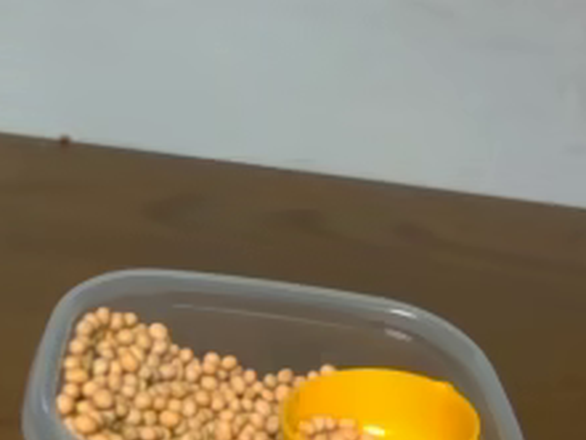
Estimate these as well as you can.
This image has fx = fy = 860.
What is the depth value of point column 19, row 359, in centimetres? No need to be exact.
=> About 38 centimetres from the camera.
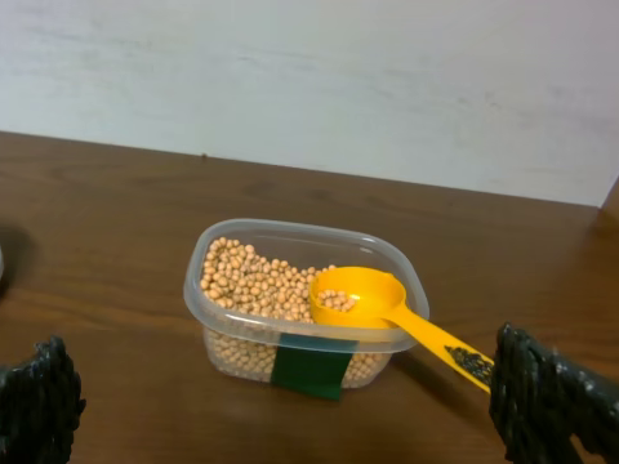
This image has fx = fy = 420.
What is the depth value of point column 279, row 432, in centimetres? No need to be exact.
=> About 26 centimetres from the camera.
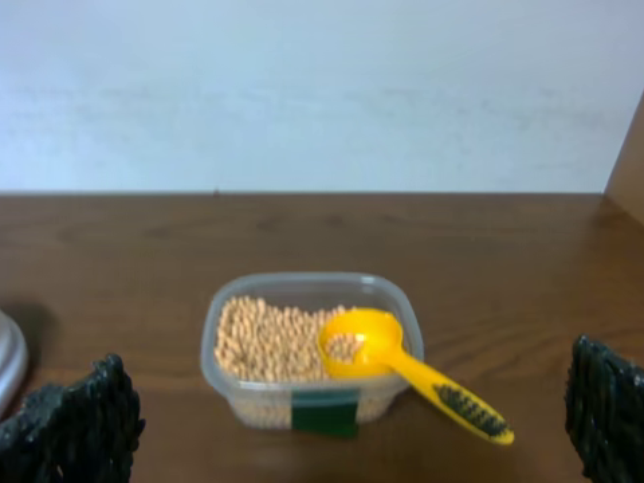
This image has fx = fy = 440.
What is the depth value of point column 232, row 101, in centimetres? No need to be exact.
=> About 57 centimetres from the camera.
